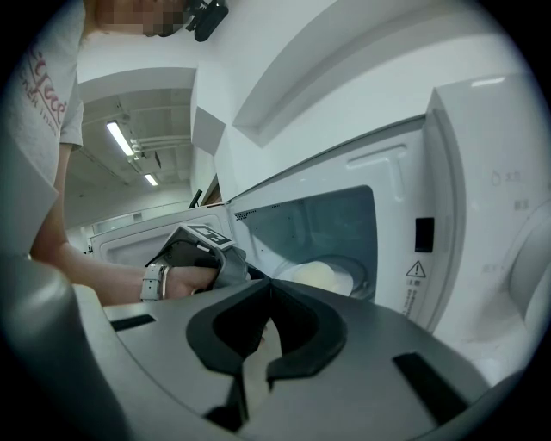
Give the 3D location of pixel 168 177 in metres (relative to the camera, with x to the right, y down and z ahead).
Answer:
(-4.234, -1.582, 4.219)

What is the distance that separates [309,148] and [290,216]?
286 mm

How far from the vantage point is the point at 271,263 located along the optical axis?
361mm

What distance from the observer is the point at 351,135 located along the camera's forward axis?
1.100 ft

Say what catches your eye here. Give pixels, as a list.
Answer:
- control panel (483, 198)

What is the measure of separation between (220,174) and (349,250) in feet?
2.957

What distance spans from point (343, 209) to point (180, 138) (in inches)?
131.65

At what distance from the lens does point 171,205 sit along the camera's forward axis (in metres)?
4.710

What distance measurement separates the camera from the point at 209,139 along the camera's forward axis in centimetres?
77.3

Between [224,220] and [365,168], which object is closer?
[365,168]

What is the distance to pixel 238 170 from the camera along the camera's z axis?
0.645m

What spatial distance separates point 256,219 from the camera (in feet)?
1.143

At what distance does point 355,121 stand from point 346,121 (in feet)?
0.109

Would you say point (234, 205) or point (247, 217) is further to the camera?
point (247, 217)

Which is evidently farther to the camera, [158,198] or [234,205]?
[158,198]

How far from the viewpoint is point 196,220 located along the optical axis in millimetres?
263

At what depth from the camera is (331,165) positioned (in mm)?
92

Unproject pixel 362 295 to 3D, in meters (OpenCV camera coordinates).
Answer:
(0.145, 0.129, 0.171)
